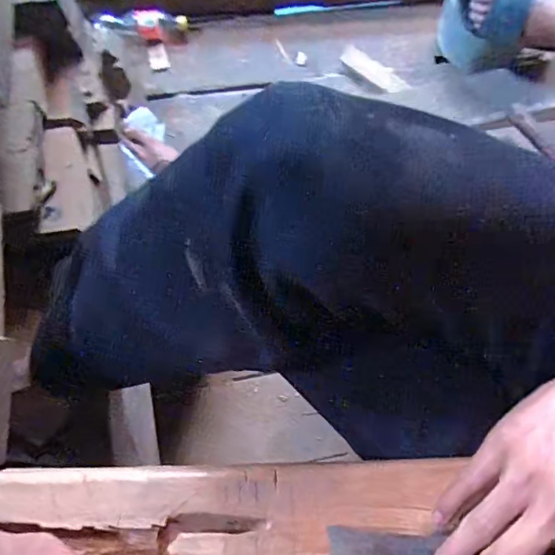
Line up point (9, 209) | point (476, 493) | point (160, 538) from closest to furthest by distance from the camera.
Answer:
point (476, 493), point (160, 538), point (9, 209)

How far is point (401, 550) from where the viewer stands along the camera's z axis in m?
0.30

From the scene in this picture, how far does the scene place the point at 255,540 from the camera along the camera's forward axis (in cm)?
31.4

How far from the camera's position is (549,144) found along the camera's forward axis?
0.64 metres

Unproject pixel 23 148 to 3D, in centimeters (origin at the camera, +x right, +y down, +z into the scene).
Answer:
(-26.4, -13.4, 50.2)

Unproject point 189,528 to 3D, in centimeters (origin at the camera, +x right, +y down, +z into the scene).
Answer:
(-5.9, 16.8, 32.2)

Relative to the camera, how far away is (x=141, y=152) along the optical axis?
0.85 metres

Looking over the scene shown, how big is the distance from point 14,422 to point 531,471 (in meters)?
0.46

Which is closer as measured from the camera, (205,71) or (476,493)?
(476,493)

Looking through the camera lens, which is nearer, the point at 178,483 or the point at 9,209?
the point at 178,483

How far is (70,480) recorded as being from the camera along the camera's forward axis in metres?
0.32

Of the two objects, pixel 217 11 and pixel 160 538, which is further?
pixel 217 11

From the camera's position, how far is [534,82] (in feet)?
3.50

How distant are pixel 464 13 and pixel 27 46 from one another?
80.3 centimetres

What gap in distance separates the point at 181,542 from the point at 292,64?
43.74 inches

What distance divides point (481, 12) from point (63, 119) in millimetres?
811

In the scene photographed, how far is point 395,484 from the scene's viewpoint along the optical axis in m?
0.32

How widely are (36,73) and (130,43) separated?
73.3 cm

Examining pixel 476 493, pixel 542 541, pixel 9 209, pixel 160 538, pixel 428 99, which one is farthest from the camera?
pixel 428 99

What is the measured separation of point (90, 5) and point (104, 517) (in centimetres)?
117.1

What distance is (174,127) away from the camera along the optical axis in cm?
108.3

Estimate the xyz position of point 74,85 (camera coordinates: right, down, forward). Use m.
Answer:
(-0.236, -0.224, 0.561)

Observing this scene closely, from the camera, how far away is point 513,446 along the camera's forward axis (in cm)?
28.1
